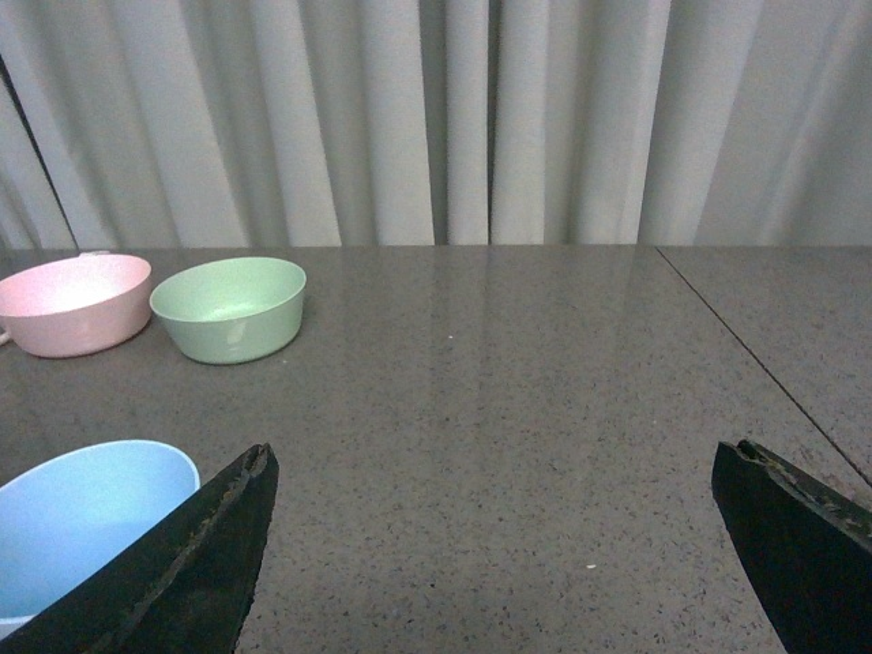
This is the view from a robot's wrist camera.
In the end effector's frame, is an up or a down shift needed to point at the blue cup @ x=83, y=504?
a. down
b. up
a
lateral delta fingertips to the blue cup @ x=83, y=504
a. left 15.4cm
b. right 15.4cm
a
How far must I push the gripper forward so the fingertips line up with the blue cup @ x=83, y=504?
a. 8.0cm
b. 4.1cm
a
